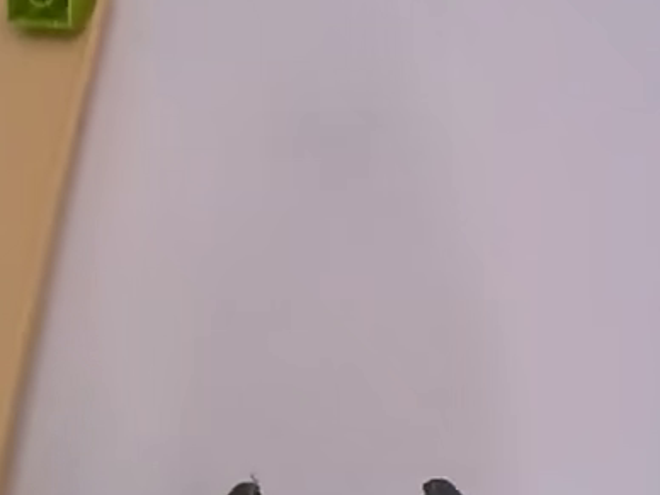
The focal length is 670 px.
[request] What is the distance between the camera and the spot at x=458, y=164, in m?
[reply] about 0.278 m
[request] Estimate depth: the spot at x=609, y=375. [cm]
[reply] about 22.2 cm
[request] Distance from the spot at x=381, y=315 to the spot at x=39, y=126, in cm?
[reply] about 16.7 cm
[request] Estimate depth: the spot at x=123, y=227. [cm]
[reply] about 25.9 cm
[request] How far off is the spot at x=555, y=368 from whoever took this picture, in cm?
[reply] about 22.4 cm
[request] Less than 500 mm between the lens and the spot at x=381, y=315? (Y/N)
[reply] Y
